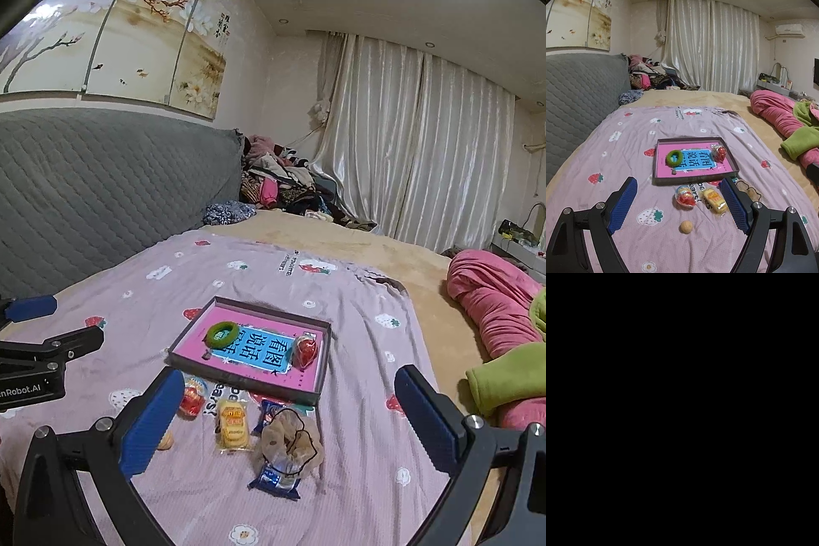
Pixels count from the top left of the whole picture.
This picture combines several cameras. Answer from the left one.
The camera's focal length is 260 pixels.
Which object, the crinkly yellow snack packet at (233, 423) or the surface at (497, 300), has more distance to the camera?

surface at (497, 300)

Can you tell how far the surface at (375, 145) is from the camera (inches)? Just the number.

91.0

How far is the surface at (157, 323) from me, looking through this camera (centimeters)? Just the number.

56.5

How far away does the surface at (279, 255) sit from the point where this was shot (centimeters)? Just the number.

100.9

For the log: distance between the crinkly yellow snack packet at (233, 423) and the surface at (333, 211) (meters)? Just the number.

2.217

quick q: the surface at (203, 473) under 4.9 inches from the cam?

No

